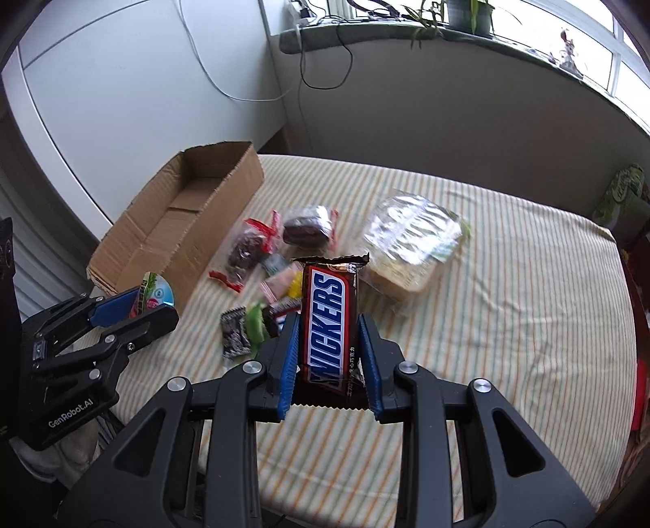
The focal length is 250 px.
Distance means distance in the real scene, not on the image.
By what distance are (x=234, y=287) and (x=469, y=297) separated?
0.23m

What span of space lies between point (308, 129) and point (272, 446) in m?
0.80

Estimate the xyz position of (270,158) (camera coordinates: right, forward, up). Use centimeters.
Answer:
(-9.2, 38.2, 16.2)

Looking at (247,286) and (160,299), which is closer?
(160,299)

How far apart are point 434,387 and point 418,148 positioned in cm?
71.0

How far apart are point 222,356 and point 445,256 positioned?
0.22 meters

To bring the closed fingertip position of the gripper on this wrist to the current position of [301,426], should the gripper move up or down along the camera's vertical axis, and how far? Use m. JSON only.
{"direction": "down", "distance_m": 0.098}

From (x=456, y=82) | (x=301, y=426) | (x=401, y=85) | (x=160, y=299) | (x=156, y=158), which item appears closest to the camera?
(x=160, y=299)

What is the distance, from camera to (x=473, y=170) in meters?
0.61

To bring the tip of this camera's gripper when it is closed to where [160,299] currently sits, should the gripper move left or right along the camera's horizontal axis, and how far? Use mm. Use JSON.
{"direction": "left", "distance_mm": 105}

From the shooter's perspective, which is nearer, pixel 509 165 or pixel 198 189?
pixel 198 189

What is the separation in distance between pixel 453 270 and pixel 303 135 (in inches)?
27.56

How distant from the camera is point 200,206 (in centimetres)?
33.2

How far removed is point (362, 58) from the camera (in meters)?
0.49

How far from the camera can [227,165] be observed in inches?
13.78

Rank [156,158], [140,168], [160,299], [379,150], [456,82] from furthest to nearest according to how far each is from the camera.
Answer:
[379,150], [456,82], [156,158], [140,168], [160,299]

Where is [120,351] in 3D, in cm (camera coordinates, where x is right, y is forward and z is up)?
(-10.7, 9.0, -5.0)

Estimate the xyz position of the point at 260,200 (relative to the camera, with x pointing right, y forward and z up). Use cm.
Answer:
(-8.9, 32.5, 7.6)

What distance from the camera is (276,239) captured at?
0.919 ft

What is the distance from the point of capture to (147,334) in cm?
11.0

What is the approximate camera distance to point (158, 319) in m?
0.12

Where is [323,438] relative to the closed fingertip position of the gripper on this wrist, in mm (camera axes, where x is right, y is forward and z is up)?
(-4, 27, -104)

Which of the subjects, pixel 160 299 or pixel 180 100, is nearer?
pixel 160 299

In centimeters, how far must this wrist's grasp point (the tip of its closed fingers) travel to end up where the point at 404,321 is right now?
10.5

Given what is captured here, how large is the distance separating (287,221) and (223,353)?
142 millimetres

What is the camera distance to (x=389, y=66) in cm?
47.9

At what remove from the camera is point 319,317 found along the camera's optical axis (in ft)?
0.35
